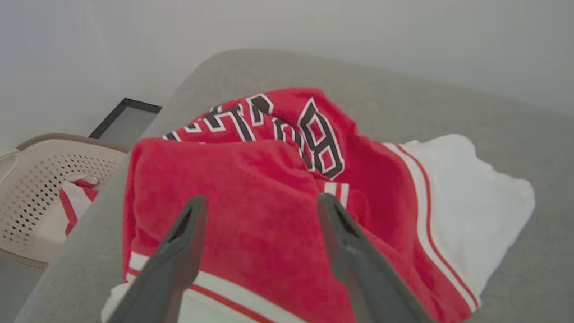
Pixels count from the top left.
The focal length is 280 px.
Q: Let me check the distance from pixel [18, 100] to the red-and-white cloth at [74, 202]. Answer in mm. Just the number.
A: 218
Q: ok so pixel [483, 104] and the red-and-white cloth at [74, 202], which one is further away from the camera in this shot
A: red-and-white cloth at [74, 202]
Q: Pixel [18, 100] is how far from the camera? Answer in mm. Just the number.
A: 458
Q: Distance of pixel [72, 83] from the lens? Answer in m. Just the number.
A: 0.562
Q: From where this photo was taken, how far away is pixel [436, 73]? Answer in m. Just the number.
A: 0.493
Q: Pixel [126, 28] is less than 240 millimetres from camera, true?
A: No.
